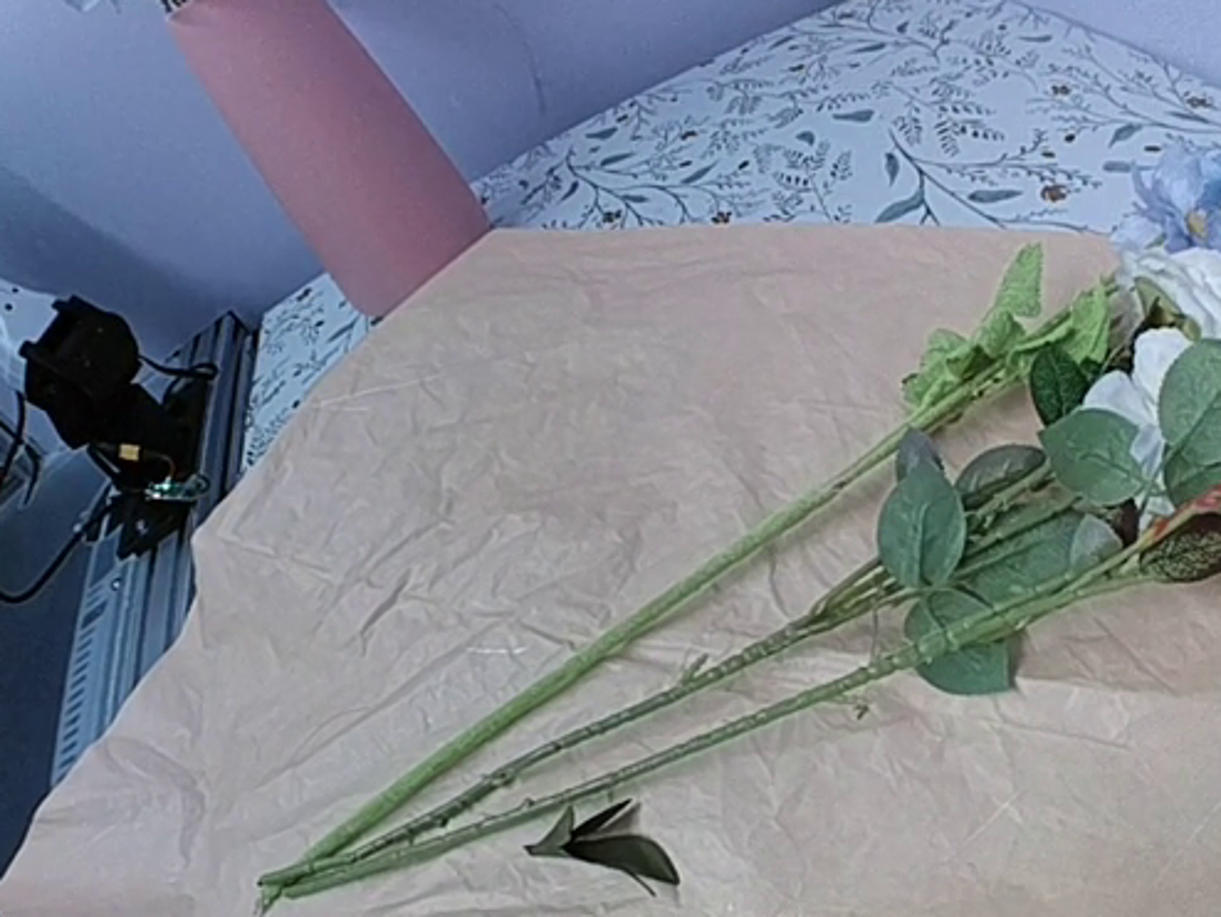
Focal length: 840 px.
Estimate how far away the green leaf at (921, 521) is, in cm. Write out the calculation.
Real size ≈ 4.1 cm
Edge pixels: (921, 465), (921, 587)
Size in the image = 587 - 465 = 122 px
Distance = focal length * real size / size in the image = 840 * 4.1 / 122 = 28.2 cm
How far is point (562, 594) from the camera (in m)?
0.35
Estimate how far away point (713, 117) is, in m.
0.58
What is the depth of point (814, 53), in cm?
58.4
